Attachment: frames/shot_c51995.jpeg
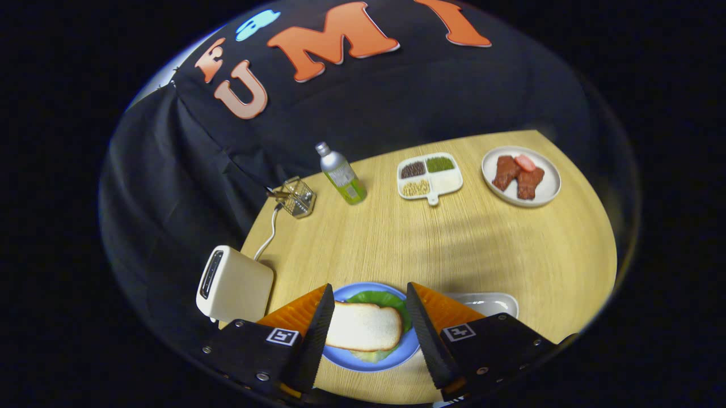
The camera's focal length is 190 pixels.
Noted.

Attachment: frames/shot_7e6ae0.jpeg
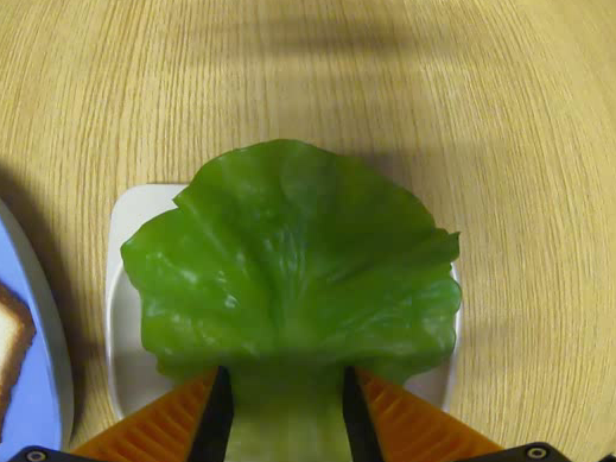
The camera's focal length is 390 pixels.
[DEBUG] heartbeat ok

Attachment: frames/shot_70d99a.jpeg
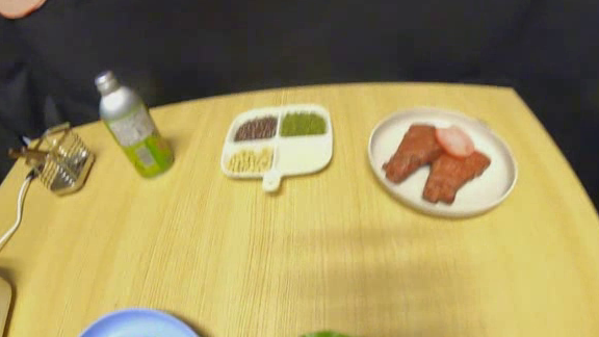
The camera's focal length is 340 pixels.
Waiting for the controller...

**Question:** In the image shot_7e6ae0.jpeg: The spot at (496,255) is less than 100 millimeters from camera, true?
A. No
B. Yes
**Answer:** A. No

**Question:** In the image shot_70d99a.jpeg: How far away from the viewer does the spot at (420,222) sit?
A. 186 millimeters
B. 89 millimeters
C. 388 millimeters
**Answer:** C. 388 millimeters

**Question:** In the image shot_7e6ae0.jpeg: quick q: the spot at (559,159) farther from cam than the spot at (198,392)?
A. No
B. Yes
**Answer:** B. Yes

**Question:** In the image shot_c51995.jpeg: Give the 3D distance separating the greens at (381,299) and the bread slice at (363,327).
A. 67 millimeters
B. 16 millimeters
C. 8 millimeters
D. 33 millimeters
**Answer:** A. 67 millimeters

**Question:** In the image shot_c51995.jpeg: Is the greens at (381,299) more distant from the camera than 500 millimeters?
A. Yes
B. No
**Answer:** B. No

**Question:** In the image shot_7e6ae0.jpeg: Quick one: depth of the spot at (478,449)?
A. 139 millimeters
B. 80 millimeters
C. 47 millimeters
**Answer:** B. 80 millimeters

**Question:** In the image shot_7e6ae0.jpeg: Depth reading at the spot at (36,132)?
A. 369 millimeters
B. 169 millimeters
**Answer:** B. 169 millimeters

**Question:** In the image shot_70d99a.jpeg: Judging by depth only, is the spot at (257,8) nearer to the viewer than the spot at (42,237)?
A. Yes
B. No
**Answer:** B. No

